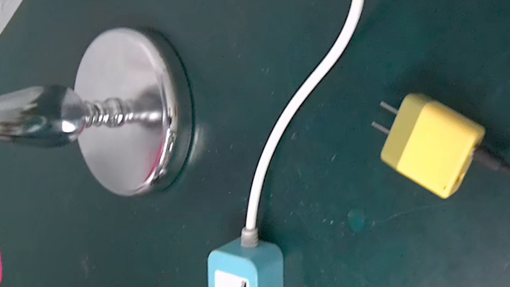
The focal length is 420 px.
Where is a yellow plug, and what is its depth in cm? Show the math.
Position in the image: (430, 144)
Edges: (393, 123), (469, 165)
Size in pixels = sqrt((469 - 393)^2 + (165 - 123)^2) = 87 px
Actual size ≈ 4.7 cm
Depth = focal length * actual size / size in pixels = 420 * 4.7 / 87 = 22.7 cm
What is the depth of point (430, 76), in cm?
26.0
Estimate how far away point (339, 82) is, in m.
0.292
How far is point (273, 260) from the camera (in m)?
0.315
